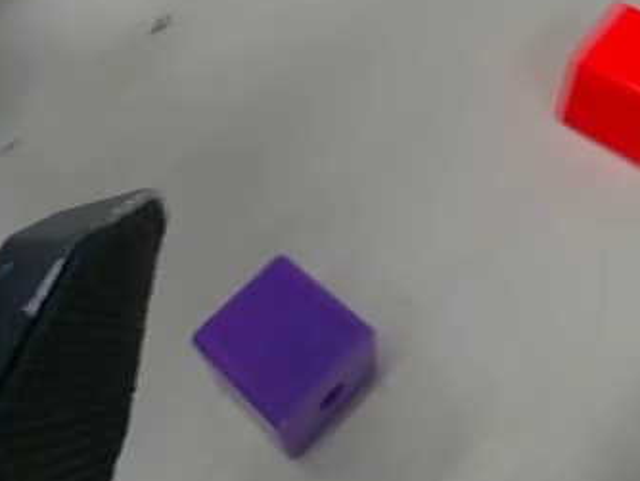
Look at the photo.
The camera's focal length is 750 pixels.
is the spot at [129, 127] nearer to camera compared to the spot at [98, 441]
Write 1 for yes and 0 for no.
0

Estimate the true distance between the spot at [98, 441] and the spot at [129, 127]. Use centimetres. A rough figure will do.
15 centimetres.

What is the direct line distance between the spot at [311, 422] and the spot at [29, 119]? Use centimetres. A rough figure will do.
12 centimetres.

